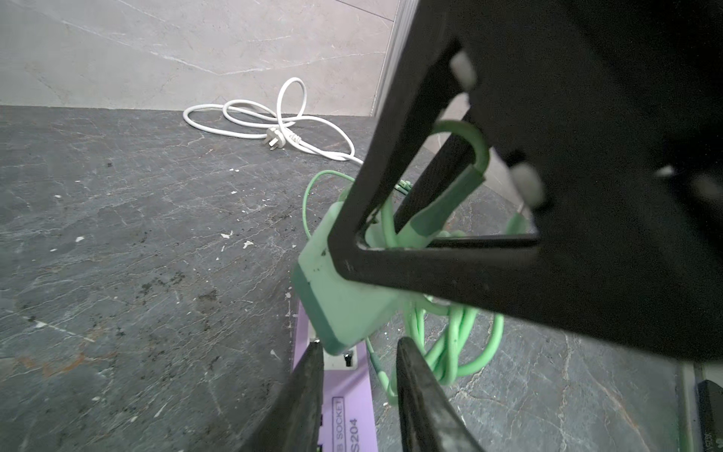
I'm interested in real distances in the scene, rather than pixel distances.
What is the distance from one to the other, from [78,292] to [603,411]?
43.3cm

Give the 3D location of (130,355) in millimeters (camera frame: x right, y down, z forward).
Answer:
(-151, 86, 164)

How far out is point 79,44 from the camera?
14.42 inches

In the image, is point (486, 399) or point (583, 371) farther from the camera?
point (583, 371)

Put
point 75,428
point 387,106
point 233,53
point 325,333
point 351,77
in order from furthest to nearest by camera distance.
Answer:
1. point 351,77
2. point 233,53
3. point 75,428
4. point 325,333
5. point 387,106

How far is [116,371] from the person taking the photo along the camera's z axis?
15.7 cm

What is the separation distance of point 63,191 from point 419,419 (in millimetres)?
370

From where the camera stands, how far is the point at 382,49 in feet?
2.281

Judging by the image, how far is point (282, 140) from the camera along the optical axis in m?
0.426

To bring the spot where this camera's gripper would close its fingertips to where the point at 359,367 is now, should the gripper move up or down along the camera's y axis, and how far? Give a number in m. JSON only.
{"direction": "down", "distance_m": 0.043}

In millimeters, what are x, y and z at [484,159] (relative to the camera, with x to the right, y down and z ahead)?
(34, -14, 71)

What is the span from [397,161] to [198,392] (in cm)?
18.8

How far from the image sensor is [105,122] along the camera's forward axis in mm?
363

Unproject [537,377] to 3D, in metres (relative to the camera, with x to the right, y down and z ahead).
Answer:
(0.160, 0.138, 0.229)

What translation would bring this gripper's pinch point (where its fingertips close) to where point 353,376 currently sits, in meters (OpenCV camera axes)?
(-0.005, 0.046, 0.067)

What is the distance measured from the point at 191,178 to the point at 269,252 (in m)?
0.153

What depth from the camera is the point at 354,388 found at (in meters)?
0.155

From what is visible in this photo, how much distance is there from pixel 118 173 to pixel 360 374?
33.9 cm

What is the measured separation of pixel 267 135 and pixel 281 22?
0.822 ft

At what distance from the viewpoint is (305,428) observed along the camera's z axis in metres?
0.068

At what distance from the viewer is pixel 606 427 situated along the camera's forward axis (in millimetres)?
209

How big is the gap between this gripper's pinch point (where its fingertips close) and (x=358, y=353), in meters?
0.087

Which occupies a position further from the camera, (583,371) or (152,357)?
(583,371)

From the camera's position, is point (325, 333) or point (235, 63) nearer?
point (325, 333)

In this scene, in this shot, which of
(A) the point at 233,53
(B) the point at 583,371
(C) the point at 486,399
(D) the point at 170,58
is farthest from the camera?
(A) the point at 233,53

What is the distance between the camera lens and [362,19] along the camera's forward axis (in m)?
0.615

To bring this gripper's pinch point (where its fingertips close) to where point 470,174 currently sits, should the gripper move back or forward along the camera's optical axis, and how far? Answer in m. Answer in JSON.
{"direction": "back", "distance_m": 0.022}
